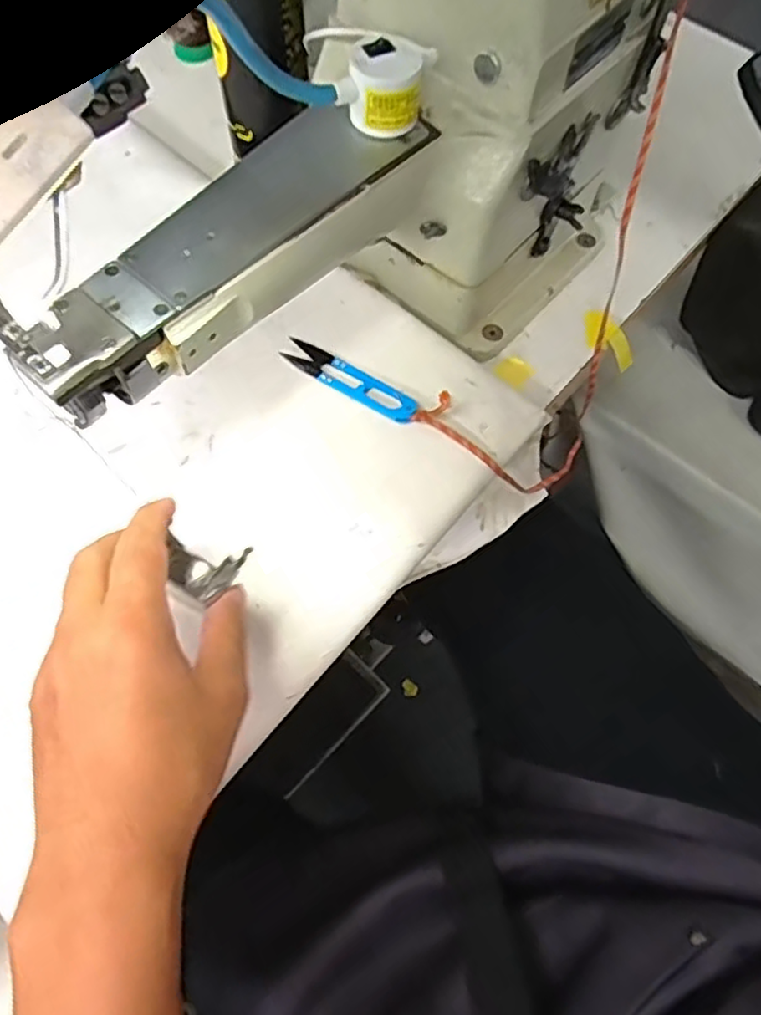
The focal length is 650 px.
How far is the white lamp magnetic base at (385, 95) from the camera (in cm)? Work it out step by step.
Endpoints: (379, 36), (379, 140)
Real size ≈ 5.2 cm
Size in pixels = 140 - 36 = 104 px
Depth = focal length × real size / size in pixels = 650 × 5.2 / 104 = 32.5 cm
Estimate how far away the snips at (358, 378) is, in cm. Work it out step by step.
Endpoints: (284, 353), (412, 422)
Real size ≈ 9.6 cm
Size in pixels = √((412 - 284)² + (422 - 353)²) = 145 px
Depth = focal length × real size / size in pixels = 650 × 9.6 / 145 = 43.0 cm
